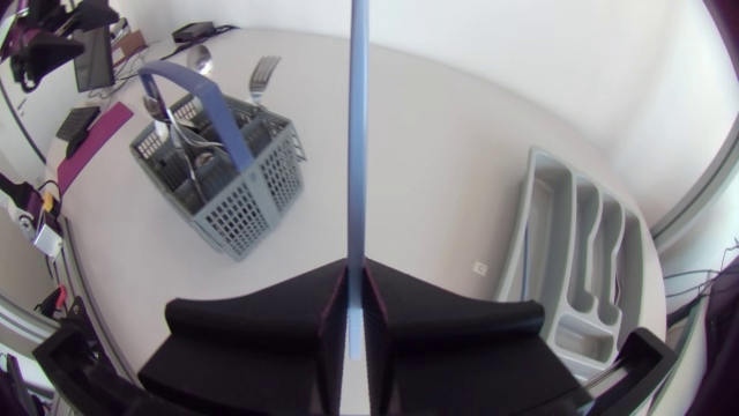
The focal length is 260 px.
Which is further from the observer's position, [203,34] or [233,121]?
[203,34]

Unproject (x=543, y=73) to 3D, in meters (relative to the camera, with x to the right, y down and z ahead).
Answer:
(0.447, -0.294, 0.471)

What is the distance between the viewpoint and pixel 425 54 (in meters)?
0.622

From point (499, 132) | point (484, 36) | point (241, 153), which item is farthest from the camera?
point (484, 36)

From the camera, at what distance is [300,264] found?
0.304 meters

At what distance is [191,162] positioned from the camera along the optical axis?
246mm

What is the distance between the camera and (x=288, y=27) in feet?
2.475

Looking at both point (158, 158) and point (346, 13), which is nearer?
point (158, 158)

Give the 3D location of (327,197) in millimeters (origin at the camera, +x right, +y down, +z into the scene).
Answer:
(-44, 3, 360)

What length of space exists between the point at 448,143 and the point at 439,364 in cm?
42.7

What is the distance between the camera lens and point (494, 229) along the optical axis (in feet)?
1.085

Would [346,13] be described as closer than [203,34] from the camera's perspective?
Yes

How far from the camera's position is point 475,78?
57.5 cm

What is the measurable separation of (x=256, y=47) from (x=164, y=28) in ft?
3.824

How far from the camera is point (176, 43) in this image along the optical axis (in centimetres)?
87.2

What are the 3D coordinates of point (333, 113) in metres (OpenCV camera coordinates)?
(-0.048, -0.149, 0.467)

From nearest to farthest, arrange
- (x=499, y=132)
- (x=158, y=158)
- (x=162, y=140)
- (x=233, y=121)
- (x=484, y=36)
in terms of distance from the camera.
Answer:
(x=233, y=121), (x=158, y=158), (x=162, y=140), (x=499, y=132), (x=484, y=36)

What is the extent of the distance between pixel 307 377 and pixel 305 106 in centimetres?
49.9

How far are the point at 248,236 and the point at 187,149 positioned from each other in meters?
0.126

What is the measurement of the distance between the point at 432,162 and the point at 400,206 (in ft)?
0.331

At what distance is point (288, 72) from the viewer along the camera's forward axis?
571 millimetres

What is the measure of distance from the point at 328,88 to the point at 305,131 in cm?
14.4

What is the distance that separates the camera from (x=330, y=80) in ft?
1.774
